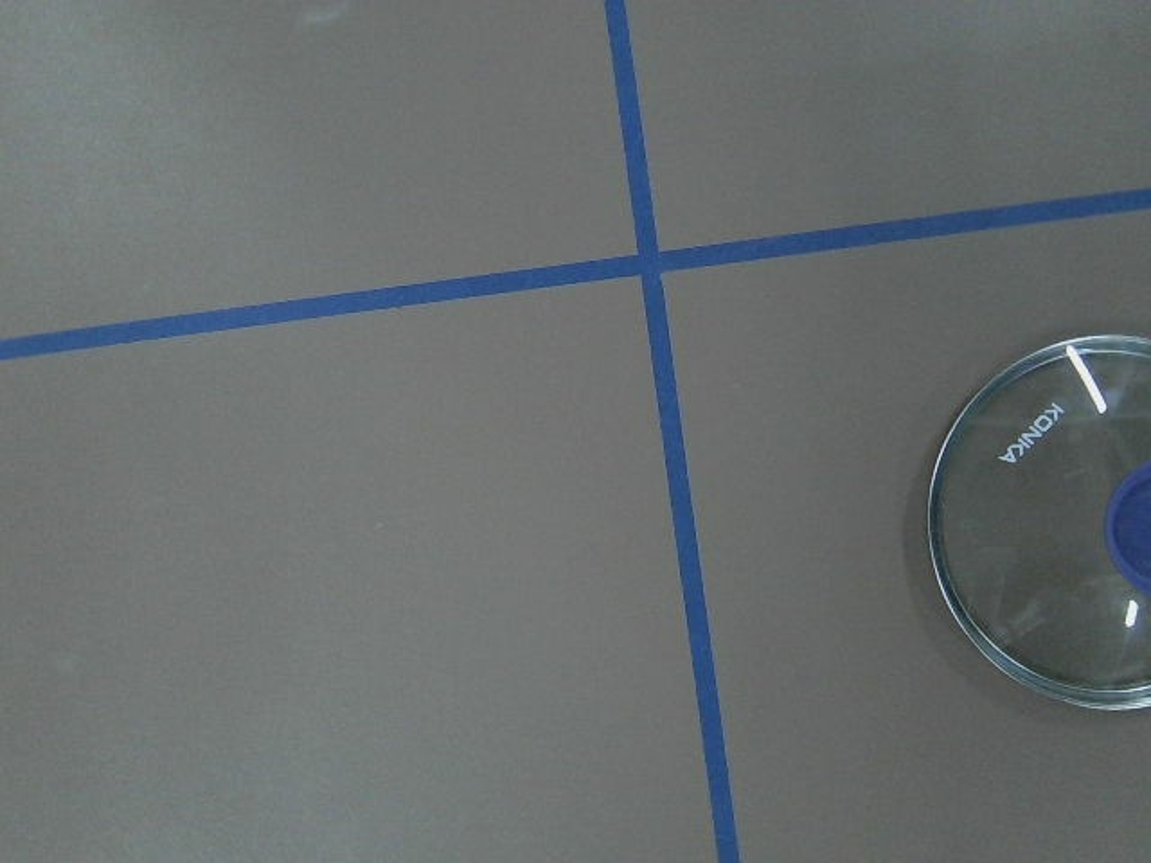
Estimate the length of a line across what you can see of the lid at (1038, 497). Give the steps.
True span ≈ 16.2 cm
Endpoints: (1038, 349), (1038, 691)
Span in the image = 691 - 349 = 342 px
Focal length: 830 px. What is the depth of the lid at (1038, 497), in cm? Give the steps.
Distance from the camera = focal length · true span / span in the image = 830 · 16.2 / 342 = 39.3 cm
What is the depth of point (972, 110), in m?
0.41
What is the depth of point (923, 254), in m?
0.41
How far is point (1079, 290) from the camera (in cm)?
40.6
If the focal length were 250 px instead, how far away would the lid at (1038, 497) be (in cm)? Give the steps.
Distance from the camera = focal length · true span / span in the image = 250 · 16.2 / 342 = 11.8 cm
